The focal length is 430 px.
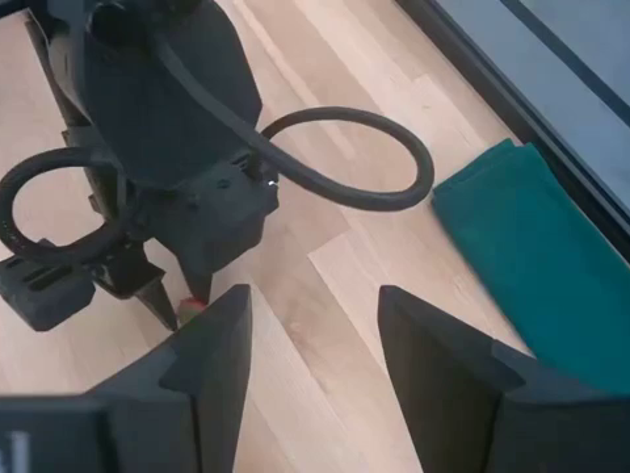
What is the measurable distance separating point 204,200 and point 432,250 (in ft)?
0.74

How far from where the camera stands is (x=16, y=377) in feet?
0.94

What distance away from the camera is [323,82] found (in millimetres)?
412

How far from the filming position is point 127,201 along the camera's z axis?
21.7cm

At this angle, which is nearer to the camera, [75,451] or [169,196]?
[75,451]

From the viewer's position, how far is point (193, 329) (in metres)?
0.08

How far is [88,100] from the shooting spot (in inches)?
5.09

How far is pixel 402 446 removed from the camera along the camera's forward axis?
31.3 cm

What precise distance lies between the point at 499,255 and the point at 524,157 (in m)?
0.10

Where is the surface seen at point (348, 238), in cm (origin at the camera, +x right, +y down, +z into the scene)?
(2.7, 0.2, 36.2)

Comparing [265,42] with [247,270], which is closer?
[247,270]

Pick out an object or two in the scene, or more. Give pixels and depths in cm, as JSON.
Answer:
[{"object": "flat dark green rectangle", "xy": [547, 250], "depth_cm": 37.4}]

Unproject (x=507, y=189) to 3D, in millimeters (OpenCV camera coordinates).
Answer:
(167, -41, 384)

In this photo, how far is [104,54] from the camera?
0.421 feet

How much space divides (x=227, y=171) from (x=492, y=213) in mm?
255

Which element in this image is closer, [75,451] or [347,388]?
[75,451]

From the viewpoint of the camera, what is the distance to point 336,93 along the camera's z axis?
410mm

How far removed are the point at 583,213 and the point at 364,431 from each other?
10.59 inches
